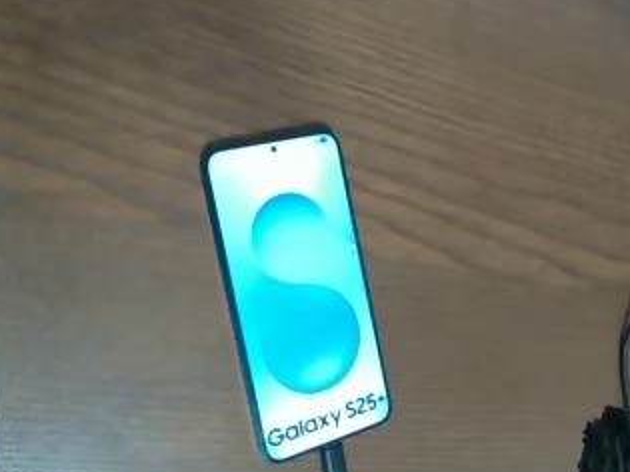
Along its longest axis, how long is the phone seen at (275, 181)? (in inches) 6.3 inches
